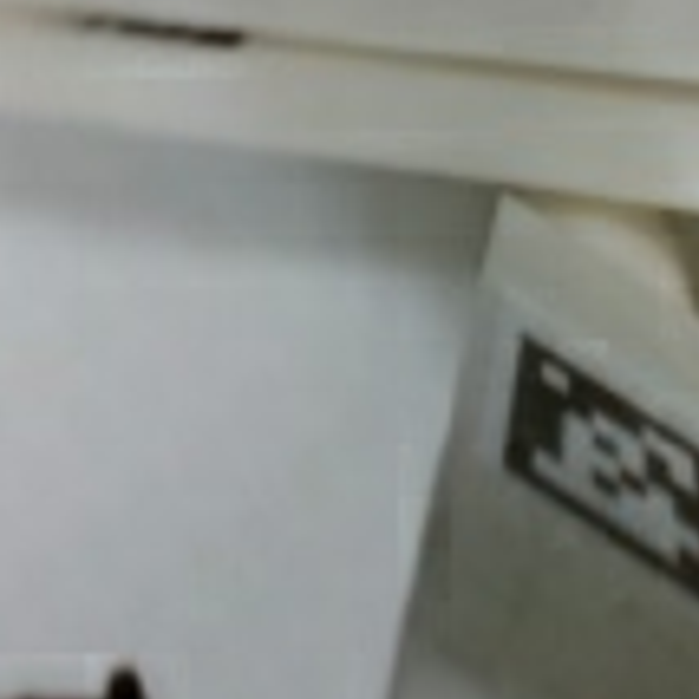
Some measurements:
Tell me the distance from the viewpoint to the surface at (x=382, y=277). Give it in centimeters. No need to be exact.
15 centimeters

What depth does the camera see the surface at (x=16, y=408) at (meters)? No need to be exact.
0.17 meters

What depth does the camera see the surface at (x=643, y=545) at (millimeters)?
81 millimeters

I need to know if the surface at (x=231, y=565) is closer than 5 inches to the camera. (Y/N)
N

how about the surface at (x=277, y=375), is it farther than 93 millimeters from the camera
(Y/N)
Y

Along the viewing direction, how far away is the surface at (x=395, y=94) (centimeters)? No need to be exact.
12 centimeters

